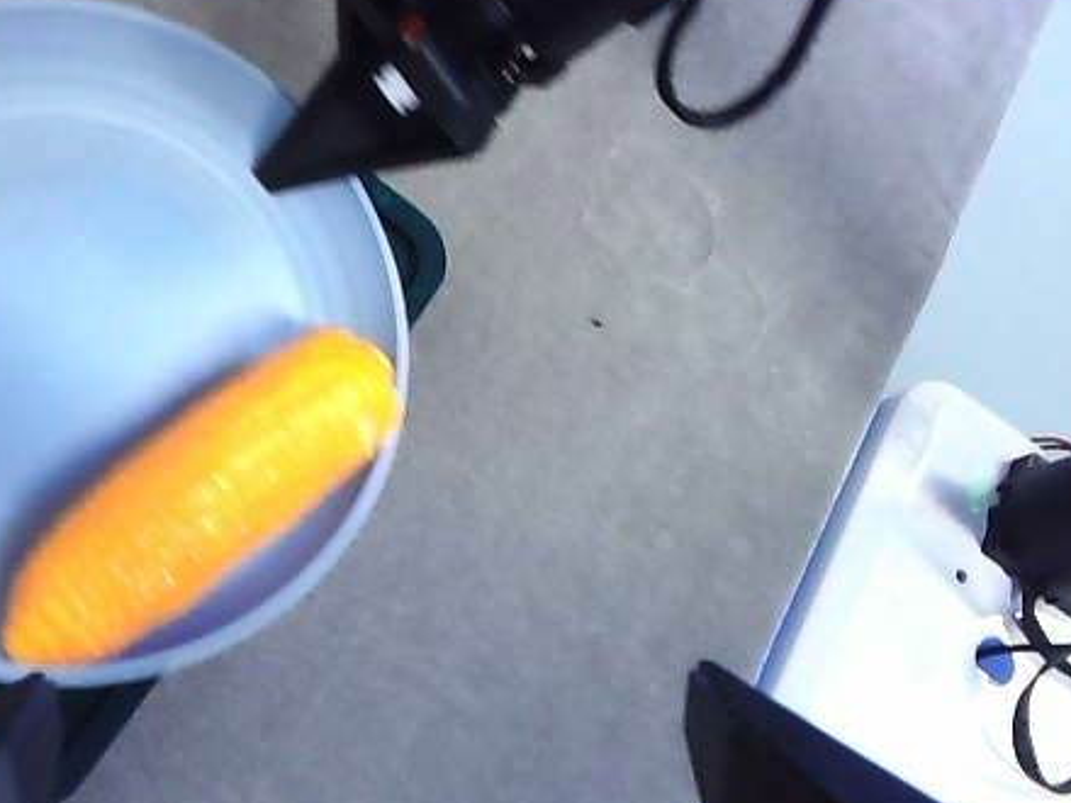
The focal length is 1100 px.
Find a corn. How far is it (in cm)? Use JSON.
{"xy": [215, 485], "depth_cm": 33.5}
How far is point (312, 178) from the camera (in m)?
0.372
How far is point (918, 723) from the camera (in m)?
0.451
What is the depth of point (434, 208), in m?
0.459
